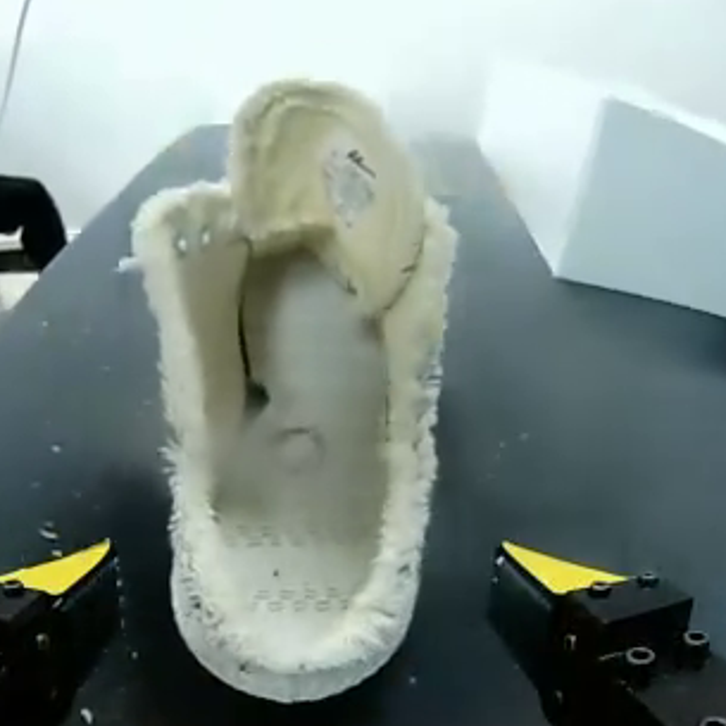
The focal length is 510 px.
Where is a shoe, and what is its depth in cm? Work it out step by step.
Location: (296, 565)
Endpoints: (165, 406), (440, 375)
Apparent size = √((440 - 165)² + (406 - 375)²) = 277 px
Actual size ≈ 7.7 cm
Distance from the camera = focal length × actual size / apparent size = 510 × 7.7 / 277 = 14.2 cm
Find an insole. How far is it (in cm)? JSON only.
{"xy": [301, 479], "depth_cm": 18.1}
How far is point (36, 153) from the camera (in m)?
1.45
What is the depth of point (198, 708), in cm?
12.7
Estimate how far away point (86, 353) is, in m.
0.25
